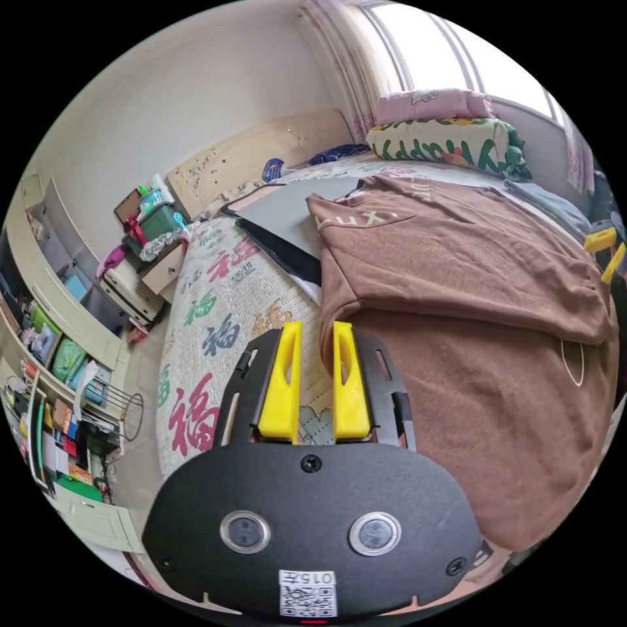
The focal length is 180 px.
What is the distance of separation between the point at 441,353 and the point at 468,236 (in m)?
0.277

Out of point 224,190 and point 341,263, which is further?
point 224,190

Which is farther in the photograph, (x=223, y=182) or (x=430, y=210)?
(x=223, y=182)

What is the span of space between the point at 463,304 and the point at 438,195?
0.454 meters

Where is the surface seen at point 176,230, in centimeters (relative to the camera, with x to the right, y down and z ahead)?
(-143.2, -90.1, 139.4)

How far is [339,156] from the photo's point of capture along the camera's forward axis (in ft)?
5.407

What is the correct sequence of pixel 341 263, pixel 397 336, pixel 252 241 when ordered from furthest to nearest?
pixel 252 241, pixel 341 263, pixel 397 336

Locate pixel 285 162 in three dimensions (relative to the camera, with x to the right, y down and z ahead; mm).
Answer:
(-419, -2026, 1828)

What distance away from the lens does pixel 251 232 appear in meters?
0.669

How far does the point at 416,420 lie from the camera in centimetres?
16.3

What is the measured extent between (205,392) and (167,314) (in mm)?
2316

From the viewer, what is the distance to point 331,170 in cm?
117.1

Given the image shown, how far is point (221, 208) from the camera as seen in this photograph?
4.695 ft

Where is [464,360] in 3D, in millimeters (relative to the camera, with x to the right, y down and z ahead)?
(174, 48, 173)

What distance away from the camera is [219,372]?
301 mm

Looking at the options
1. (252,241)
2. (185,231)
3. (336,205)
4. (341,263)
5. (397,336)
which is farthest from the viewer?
(185,231)

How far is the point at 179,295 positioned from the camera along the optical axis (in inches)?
24.61

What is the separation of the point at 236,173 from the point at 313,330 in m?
2.454

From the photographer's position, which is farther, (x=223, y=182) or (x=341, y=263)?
(x=223, y=182)

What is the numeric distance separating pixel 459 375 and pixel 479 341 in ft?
0.174

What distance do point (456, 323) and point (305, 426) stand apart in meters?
0.236

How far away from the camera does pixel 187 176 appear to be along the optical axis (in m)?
1.434

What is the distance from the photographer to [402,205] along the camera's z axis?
0.422 meters
